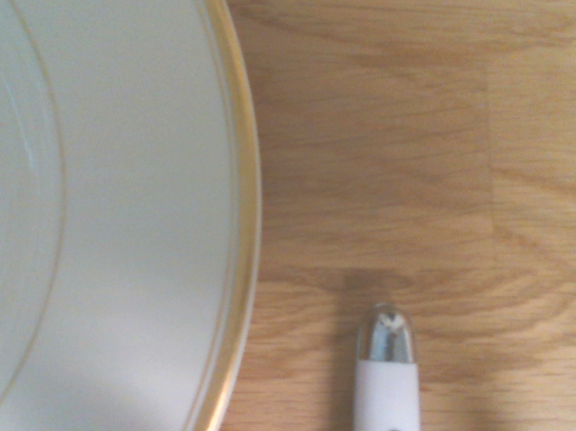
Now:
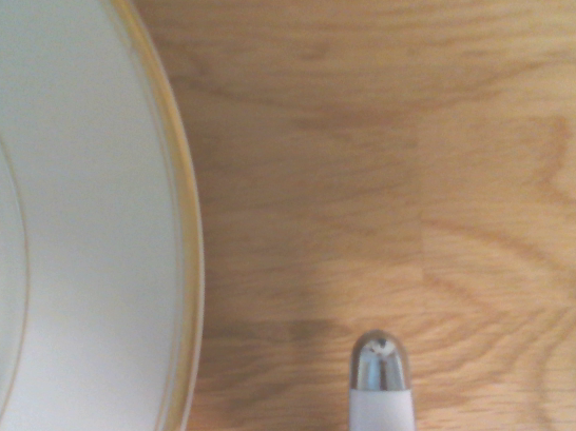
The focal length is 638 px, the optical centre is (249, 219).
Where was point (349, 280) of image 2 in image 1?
[409, 230]
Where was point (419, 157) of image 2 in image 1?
[493, 100]
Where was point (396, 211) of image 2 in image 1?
[464, 157]
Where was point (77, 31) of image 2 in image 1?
out of view
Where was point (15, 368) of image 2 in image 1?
[47, 303]
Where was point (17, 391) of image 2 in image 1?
[48, 328]
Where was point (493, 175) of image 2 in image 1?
[572, 123]
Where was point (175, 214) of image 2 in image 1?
[233, 142]
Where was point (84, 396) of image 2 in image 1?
[123, 336]
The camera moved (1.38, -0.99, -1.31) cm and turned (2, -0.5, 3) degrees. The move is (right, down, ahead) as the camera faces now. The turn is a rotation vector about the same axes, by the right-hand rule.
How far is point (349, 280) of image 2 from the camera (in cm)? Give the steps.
Same point in image 1: (409, 230)
Lens distortion: small
Without the rotation = (409, 230) rotated by (-2, 0.5, -3) degrees = (416, 244)
Parallax in x = 416 - 349 = 67 px
Pixels from centre = 416 - 249 = 167 px
Depth = (focal length * move right - pixels from centre * move ahead) / parallax = (638 * 1.38 - 167 * (-1.31)) / 67 = (880.44 - (-218.77)) / 67 = 1099.21 / 67 = 16.4 cm
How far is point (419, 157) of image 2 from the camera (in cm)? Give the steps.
Same point in image 1: (493, 100)
Lens distortion: small
Without the rotation = (493, 100) rotated by (-2, 0.5, -3) degrees = (492, 110)
Parallax in x = 492 - 419 = 73 px
Pixels from centre = 492 - 249 = 243 px
Depth = (focal length * move right - pixels from centre * move ahead) / parallax = (638 * 1.38 - 243 * (-1.31)) / 73 = (880.44 - (-318.33)) / 73 = 1198.77 / 73 = 16.4 cm
